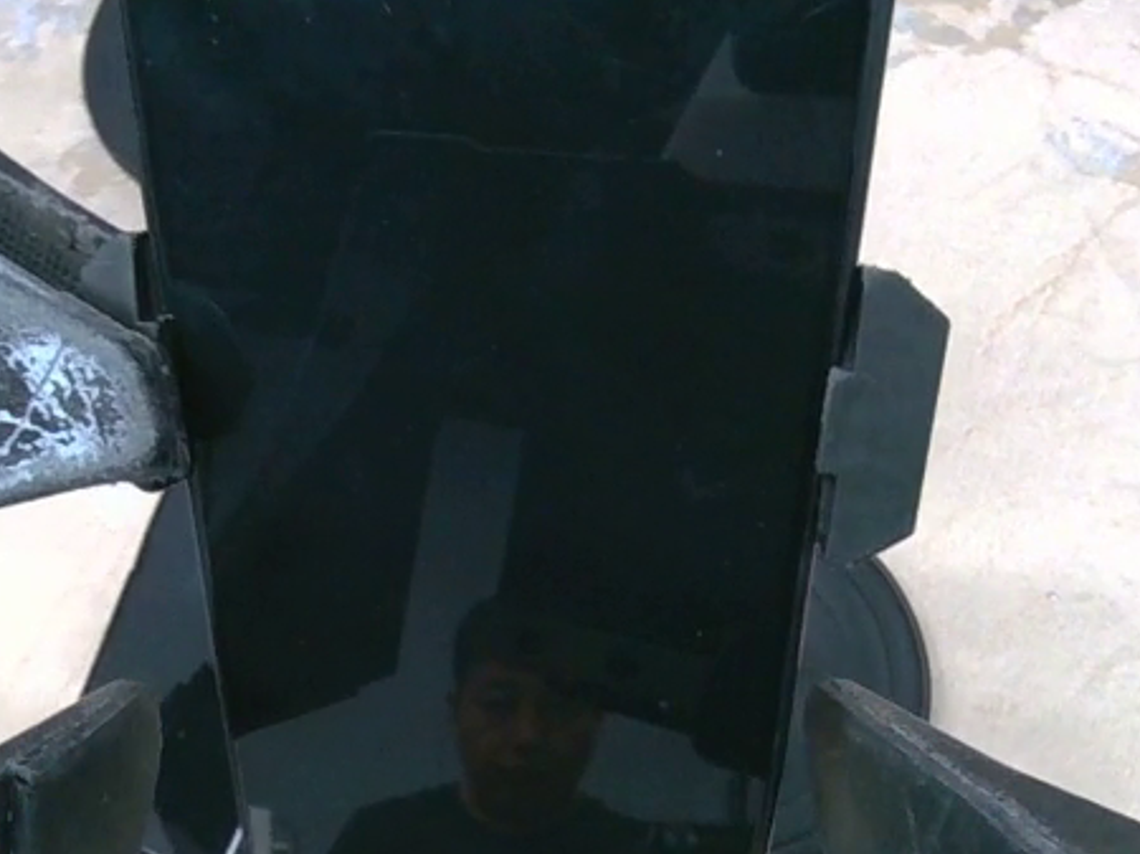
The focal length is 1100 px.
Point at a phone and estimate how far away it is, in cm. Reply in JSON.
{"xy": [505, 171], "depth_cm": 10.5}
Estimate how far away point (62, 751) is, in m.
0.117
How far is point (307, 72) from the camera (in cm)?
10.4
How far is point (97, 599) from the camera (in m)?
0.377
